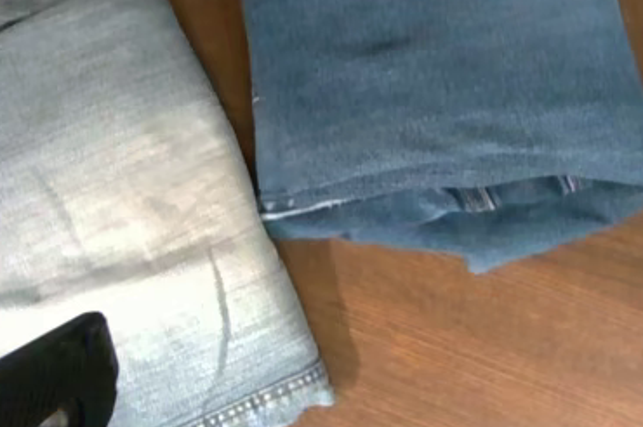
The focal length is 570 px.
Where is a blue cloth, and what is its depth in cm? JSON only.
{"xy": [463, 137], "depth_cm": 25.1}
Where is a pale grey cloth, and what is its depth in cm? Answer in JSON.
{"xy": [75, 202], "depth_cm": 26.5}
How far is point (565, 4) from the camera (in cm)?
27.3
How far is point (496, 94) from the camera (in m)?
0.257
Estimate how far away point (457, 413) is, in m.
0.293
